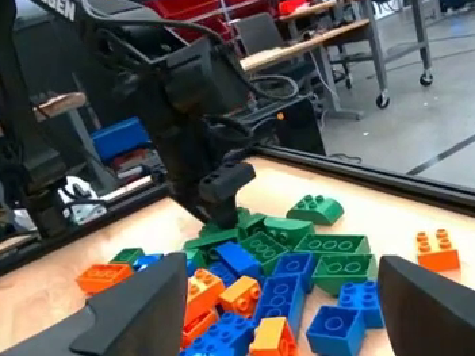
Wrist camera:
Q1. Is the orange brick at pixel (240, 297) thinner than 6 cm in width?
A1. Yes.

Q2. State which way the blue block at pixel (336, 330) must move sideways for it to be horizontally centred in the photo.
A2. Left.

Q3. Depth from the camera, the orange block at pixel (274, 347) as reference: is the green block at pixel (318, 209) closer or farther?
A3. Farther.

Q4. to bring the green block at pixel (318, 209) to the blue block at pixel (336, 330), closer to camera or farther from camera?
A4. Closer.

Q5. If the robot picked up the blue block at pixel (336, 330), which horizontal direction would it need to carry it to reach the orange brick at pixel (240, 297)?
A5. Left.

